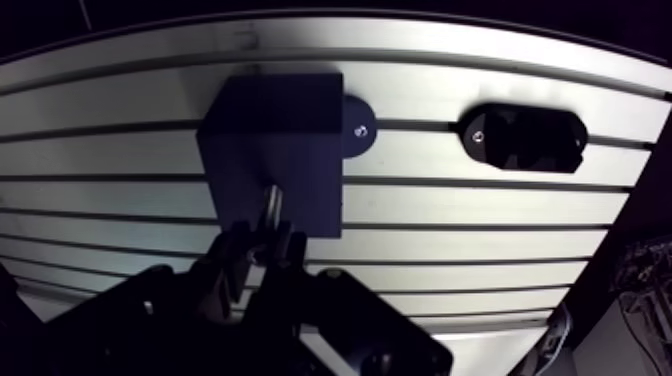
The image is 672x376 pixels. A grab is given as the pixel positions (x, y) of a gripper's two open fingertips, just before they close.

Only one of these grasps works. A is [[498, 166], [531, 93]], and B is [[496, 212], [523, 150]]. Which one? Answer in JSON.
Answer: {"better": "A", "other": "finger_hits_object"}

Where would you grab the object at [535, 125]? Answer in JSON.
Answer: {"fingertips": [[479, 174], [529, 99]]}

